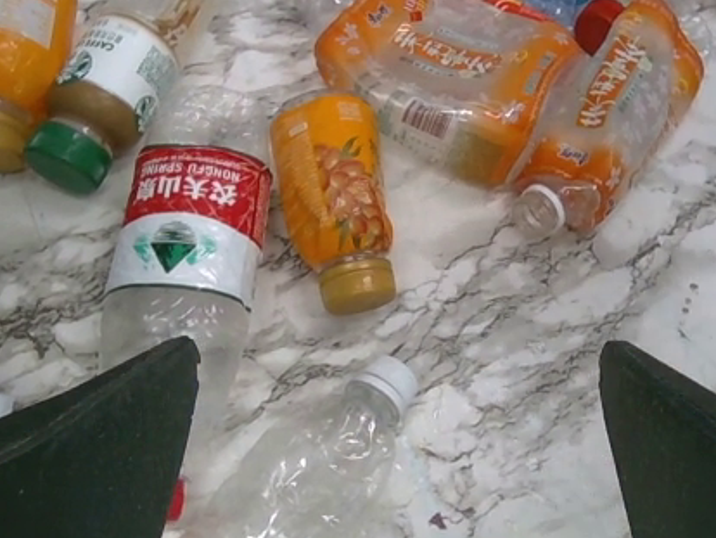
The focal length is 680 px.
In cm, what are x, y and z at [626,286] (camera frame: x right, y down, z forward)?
(17.1, 1.1, 41.5)

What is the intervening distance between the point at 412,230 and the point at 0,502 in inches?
13.39

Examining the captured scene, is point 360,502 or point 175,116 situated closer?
point 360,502

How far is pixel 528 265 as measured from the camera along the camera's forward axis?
41.3 centimetres

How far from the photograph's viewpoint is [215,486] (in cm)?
34.4

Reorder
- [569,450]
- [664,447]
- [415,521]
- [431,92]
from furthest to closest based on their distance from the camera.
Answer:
1. [431,92]
2. [569,450]
3. [415,521]
4. [664,447]

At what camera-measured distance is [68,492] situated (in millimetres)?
101

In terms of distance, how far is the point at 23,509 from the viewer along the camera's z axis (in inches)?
3.57

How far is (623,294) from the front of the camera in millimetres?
413

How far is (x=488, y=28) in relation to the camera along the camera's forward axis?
425mm

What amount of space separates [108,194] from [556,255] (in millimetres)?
269

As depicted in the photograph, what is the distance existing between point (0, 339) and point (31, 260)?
0.149ft

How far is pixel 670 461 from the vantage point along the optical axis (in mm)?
102

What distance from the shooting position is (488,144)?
1.264ft

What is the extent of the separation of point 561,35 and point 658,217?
138mm

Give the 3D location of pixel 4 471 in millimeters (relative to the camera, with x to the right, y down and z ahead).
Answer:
(-43, 25, 87)

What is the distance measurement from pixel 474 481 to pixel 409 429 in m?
0.045

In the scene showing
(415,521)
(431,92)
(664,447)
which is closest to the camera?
(664,447)

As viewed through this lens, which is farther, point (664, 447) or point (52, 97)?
point (52, 97)

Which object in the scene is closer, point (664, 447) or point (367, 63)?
point (664, 447)

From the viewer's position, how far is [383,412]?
1.127ft

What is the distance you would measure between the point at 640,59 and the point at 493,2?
103 mm

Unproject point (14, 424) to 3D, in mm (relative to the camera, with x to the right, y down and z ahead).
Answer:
(-49, 22, 102)
